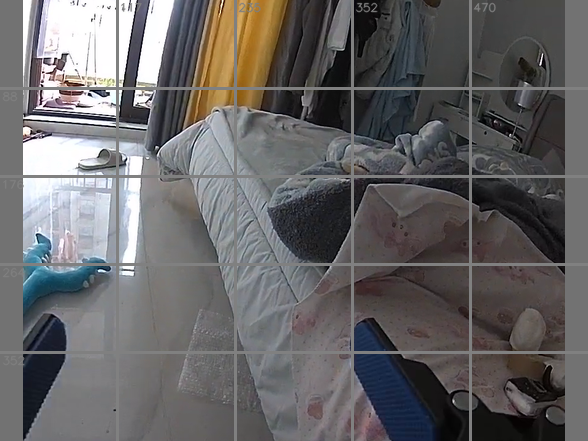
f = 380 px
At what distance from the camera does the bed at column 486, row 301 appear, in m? Approximately 0.486 m.
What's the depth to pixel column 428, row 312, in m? 0.475 m from the camera.
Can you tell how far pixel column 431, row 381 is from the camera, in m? Depth: 0.089 m.
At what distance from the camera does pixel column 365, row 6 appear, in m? Somewhere near 1.718 m.
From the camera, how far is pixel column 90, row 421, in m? Roughly 0.579 m from the viewpoint.
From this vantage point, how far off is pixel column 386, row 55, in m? Maybe 2.044 m.
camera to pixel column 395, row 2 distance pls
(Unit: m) Somewhere near 1.877 m.
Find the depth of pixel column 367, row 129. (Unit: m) Approximately 2.276 m.
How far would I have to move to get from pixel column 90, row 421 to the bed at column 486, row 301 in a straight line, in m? It comes to 0.719 m.
